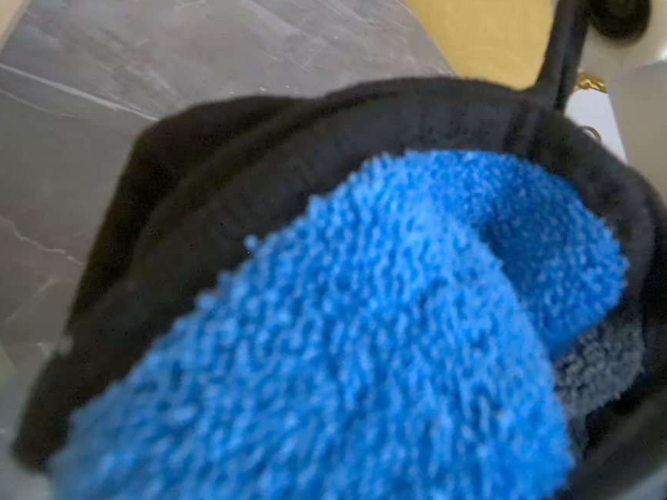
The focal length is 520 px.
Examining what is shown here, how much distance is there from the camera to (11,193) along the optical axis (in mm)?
286

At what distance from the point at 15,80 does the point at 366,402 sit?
0.338m

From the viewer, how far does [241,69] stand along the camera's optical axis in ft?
1.437

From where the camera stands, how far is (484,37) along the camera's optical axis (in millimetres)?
727

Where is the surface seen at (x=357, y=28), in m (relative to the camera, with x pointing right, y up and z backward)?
(0.030, 0.256, -0.603)

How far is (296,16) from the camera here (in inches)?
20.90

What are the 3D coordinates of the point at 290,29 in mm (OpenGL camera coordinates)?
(-43, 215, -515)

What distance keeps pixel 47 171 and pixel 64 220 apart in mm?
30

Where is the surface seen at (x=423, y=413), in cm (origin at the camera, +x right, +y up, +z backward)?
(1.0, -1.5, -5.6)

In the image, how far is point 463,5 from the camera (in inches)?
28.83

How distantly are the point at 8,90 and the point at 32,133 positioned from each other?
0.030 m

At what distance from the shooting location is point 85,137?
0.323 metres

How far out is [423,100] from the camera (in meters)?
0.061

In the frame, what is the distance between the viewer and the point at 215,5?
1.501ft

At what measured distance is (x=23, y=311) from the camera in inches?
10.51
